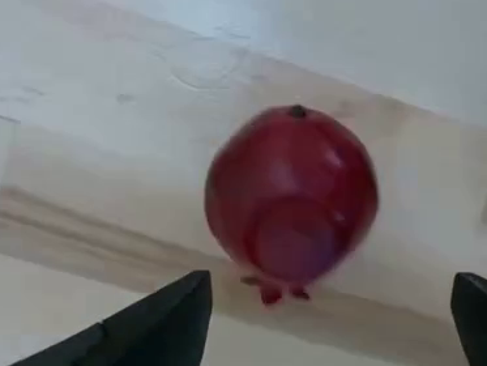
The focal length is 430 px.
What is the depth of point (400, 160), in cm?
14.1
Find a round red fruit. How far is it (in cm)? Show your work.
Pixel: (293, 195)
Edge pixels: (231, 258), (350, 131)
Size in pixels = √((350 - 231)² + (258 - 131)²) = 174 px
True size ≈ 4.4 cm
Distance from the camera = focal length × true size / size in pixels = 430 × 4.4 / 174 = 10.9 cm
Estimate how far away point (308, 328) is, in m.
0.14
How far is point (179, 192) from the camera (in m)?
0.14
